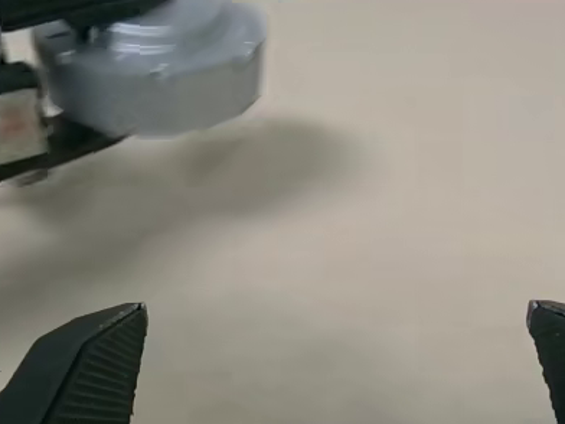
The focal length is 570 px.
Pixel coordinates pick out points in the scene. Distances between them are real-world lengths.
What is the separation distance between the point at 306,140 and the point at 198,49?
10.9 centimetres

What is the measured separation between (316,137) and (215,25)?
10.7 cm

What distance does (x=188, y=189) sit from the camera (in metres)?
0.287

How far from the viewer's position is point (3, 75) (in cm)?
19.3

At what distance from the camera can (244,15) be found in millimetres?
243

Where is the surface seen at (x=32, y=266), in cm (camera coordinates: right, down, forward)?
(-11.2, 2.4, 25.1)

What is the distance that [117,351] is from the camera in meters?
0.086

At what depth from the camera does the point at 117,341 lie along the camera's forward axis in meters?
0.086

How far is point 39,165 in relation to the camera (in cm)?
22.6

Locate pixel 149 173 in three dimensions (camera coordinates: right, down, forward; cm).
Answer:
(-7.0, -2.0, 30.0)

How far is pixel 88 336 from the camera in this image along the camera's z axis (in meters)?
0.078

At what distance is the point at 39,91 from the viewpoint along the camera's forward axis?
201 millimetres

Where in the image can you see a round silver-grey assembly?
[154,59]
